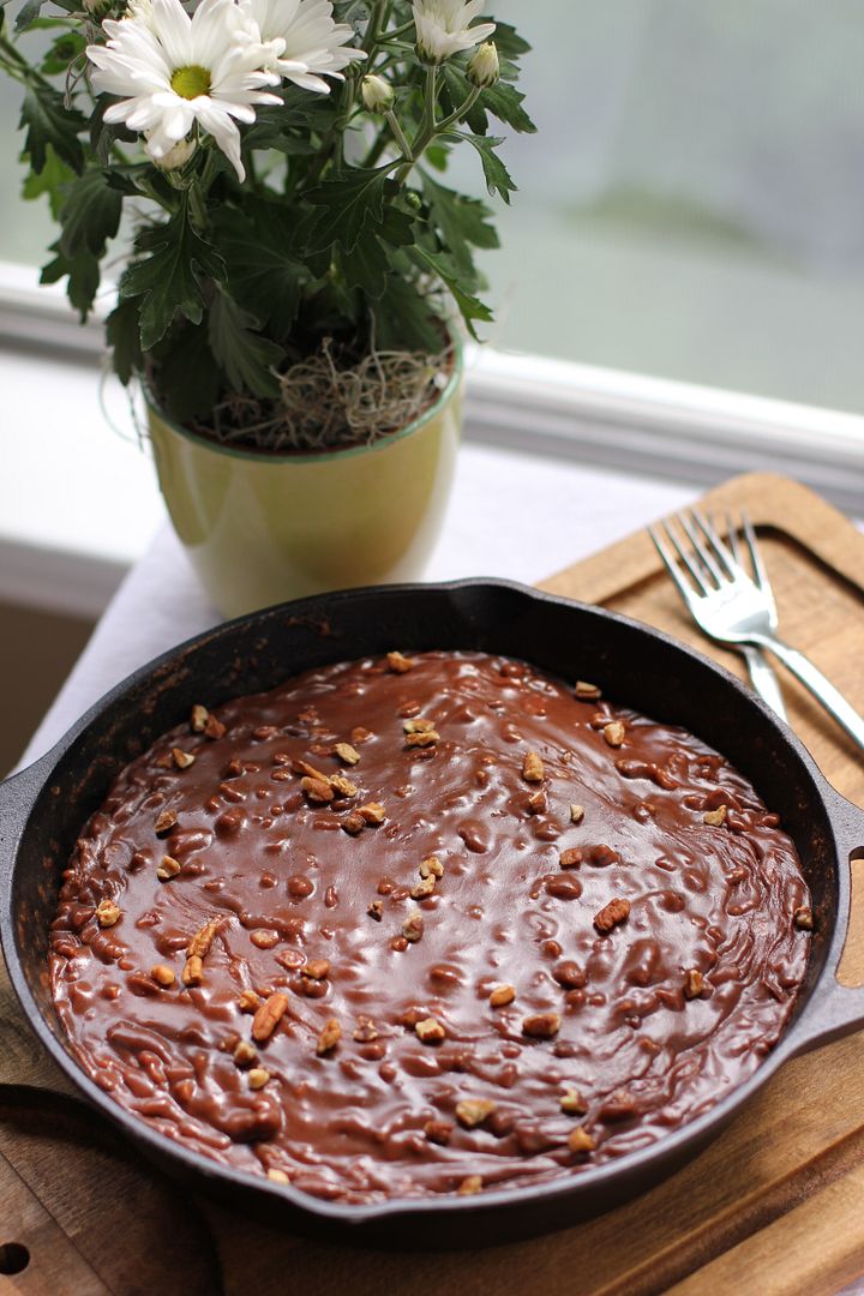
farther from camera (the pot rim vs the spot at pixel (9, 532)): the spot at pixel (9, 532)
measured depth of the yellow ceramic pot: 90.7 centimeters
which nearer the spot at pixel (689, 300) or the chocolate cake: the chocolate cake
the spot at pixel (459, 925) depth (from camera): 80.3 centimeters
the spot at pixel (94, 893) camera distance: 82.2 centimeters
